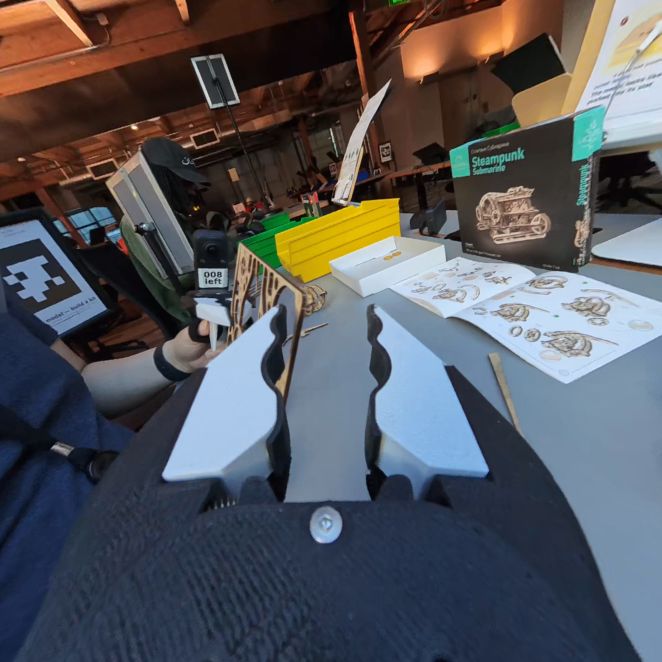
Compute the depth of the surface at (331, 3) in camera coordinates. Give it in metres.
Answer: 3.998
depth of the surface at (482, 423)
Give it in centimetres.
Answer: 7.3
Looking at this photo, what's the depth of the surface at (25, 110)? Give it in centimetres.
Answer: 371.4
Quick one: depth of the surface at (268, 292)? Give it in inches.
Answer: 7.4
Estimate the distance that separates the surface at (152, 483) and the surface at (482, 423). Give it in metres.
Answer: 0.080
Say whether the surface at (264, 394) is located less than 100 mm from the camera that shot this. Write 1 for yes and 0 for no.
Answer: 1
